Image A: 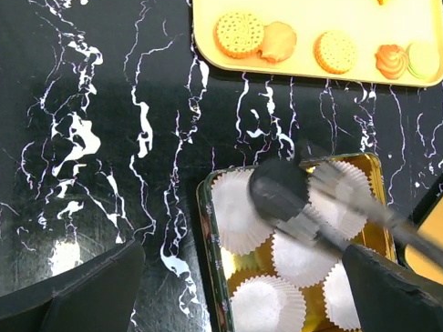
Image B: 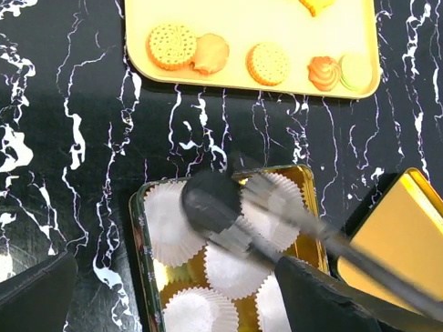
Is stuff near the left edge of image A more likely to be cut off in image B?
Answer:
yes
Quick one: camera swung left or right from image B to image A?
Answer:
left
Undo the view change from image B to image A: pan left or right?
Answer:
right
